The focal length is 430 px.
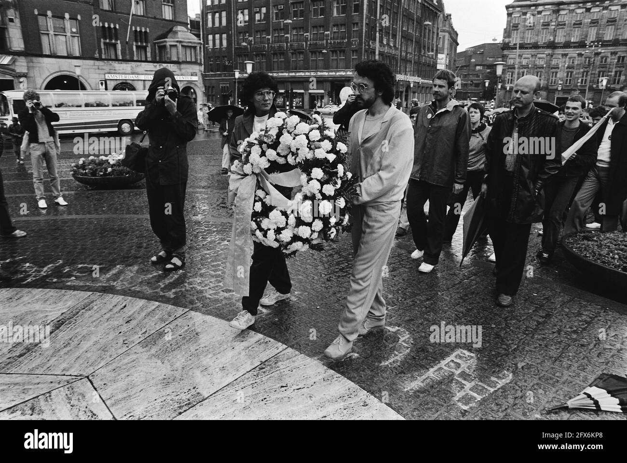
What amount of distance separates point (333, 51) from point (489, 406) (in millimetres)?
61091

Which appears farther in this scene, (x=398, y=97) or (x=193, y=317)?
(x=398, y=97)

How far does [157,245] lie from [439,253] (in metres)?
3.91

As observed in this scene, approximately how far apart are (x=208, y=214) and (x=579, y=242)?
5.94 m

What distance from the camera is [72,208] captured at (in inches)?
328

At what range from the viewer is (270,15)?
6288 centimetres

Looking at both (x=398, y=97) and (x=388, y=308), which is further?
(x=398, y=97)

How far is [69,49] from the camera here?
3466 cm

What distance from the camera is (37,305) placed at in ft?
14.1

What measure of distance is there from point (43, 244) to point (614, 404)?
692 centimetres

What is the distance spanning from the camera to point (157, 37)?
41719 millimetres

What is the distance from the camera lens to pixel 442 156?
5.22m

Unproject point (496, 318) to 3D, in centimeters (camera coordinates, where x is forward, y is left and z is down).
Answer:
(423, -181, 86)

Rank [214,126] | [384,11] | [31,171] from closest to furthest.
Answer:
[31,171] → [214,126] → [384,11]

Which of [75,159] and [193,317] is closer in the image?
[193,317]

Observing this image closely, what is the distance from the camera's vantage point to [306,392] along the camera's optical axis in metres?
3.05

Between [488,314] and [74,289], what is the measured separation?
4.43 m

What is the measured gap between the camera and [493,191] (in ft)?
15.2

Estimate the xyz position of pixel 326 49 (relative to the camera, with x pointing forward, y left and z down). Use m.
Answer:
(58.50, -1.81, -24.86)

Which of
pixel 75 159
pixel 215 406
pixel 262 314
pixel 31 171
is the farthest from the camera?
pixel 75 159

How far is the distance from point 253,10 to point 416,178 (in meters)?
68.9

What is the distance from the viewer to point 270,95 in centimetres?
394

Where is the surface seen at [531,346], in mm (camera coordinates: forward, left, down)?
(3697, -1882, 996)
